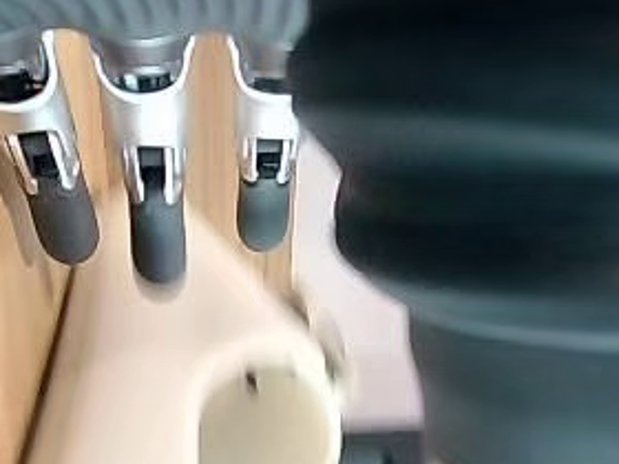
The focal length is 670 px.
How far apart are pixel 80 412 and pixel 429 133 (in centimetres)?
8.9

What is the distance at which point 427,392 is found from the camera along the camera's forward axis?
76mm

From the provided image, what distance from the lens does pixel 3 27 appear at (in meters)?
0.074

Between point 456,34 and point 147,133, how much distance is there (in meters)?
0.066

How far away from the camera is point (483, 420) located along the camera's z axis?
68mm

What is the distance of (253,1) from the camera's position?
7.2 cm

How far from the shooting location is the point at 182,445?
0.390ft

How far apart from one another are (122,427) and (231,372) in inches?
1.36

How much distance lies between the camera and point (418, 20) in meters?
0.054

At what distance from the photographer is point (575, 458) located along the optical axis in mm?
63

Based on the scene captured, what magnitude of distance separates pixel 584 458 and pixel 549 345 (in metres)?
0.012

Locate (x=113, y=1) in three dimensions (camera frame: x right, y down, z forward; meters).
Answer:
(-0.019, -0.022, 0.068)

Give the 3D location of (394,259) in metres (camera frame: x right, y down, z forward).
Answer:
(0.008, 0.003, 0.064)

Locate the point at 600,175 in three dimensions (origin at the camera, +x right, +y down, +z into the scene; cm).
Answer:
(2.1, -0.4, 5.5)

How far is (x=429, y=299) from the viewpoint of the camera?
6.3 cm

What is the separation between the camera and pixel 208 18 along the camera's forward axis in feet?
0.244

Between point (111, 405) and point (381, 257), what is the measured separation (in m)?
0.076
